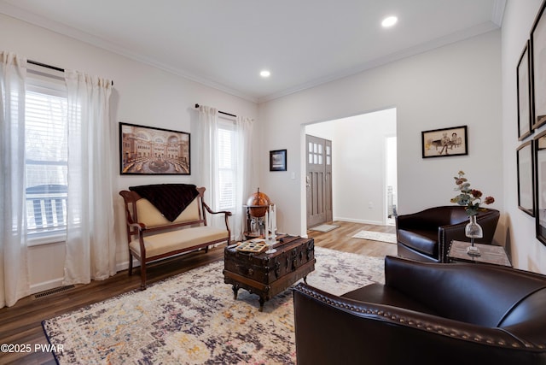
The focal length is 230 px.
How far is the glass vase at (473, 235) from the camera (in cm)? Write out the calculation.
Endpoints: (473, 214), (473, 256)
Actual size ≈ 31.1 cm
Apparent size = 256 − 214 = 42 px
Distance = focal length × actual size ÷ apparent size = 230 × 31.1 ÷ 42 = 170.3 cm
